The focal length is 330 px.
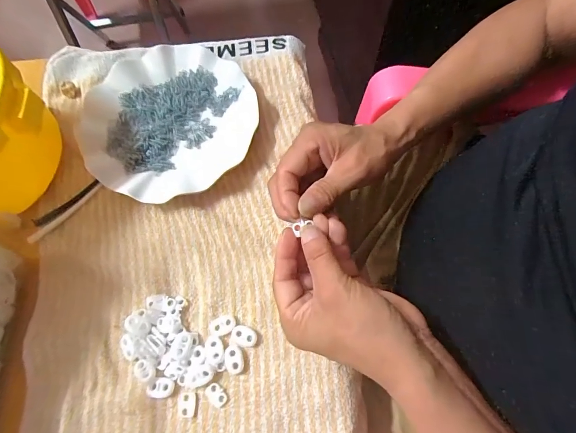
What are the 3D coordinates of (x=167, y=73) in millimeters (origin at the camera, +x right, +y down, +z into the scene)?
(-137, -162, 372)

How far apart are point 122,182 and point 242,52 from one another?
0.702ft

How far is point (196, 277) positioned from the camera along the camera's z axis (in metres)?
0.31

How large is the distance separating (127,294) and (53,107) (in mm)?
240

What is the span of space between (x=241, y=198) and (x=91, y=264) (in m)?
0.15

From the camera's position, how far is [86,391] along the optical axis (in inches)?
10.94

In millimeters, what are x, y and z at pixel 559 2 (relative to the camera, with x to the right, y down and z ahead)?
(259, -203, 312)

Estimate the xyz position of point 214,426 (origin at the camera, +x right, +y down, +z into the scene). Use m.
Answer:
(-0.060, 0.172, 0.268)

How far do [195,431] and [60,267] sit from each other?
0.632 ft

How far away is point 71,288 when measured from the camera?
0.30 meters

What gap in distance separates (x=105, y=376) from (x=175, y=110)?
10.52 inches

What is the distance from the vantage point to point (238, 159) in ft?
1.08

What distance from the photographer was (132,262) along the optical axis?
0.31 meters

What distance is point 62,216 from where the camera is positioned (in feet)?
1.07

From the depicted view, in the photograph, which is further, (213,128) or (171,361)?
(213,128)

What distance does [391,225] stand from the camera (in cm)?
37.1

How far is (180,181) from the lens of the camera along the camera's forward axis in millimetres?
331

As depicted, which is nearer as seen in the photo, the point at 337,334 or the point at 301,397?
the point at 337,334

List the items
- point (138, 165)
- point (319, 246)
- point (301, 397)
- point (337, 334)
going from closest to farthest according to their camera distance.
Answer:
1. point (337, 334)
2. point (319, 246)
3. point (301, 397)
4. point (138, 165)

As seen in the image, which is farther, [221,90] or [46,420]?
[221,90]

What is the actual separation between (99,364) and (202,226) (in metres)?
0.15

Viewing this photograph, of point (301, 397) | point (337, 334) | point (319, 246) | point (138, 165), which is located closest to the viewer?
point (337, 334)

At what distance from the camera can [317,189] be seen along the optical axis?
0.899 ft
